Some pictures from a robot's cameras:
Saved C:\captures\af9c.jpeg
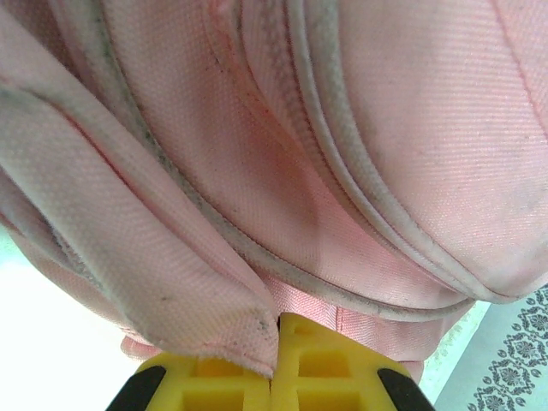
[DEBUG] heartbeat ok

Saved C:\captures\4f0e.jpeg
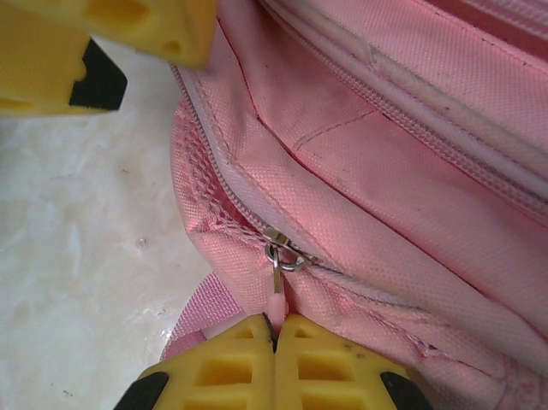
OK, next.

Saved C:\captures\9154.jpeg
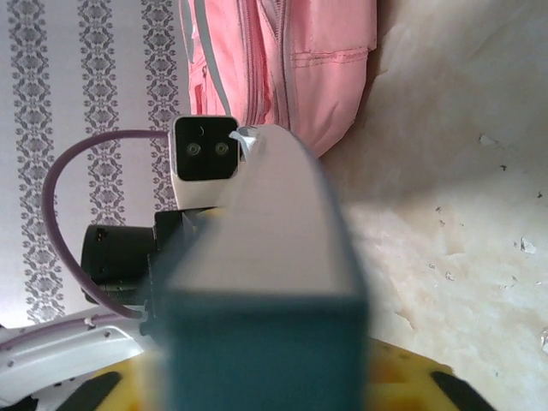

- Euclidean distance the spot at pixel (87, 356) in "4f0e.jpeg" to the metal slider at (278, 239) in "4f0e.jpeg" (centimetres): 12
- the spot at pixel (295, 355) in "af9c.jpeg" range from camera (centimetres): 7
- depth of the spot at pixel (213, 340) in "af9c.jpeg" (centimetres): 6
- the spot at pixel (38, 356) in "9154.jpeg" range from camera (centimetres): 32
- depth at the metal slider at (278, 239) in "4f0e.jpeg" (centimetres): 9
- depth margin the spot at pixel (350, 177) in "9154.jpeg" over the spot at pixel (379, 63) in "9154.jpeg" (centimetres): 6
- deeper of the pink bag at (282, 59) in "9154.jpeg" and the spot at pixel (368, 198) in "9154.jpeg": spot at pixel (368, 198) in "9154.jpeg"
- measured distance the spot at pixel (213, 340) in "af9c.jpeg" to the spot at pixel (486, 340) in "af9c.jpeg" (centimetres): 80
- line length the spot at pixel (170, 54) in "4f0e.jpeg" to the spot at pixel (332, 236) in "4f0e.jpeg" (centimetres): 5
